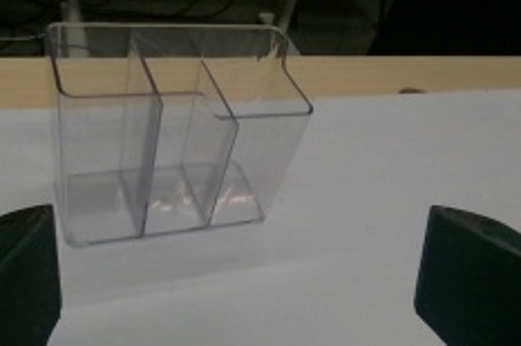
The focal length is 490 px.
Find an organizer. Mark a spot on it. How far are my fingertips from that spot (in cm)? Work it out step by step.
Where the fingertips would meet: pixel (251, 238), depth ≈ 11.2 cm
Organizer: pixel (186, 110), depth ≈ 23.1 cm
Ahead = object depth − fingertip depth = 23.1 − 11.2 = 11.9 cm
Right of the fingertips ≈ -2.0 cm
Down from the fingertips ≈ -5.9 cm
Straight-line distance = √(ahead² + right² + down²) = √(11.9² + (-2.0)² + (-5.9)²) = 13.4 cm
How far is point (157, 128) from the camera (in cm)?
22.7
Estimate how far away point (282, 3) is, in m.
1.654
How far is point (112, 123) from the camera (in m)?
0.225
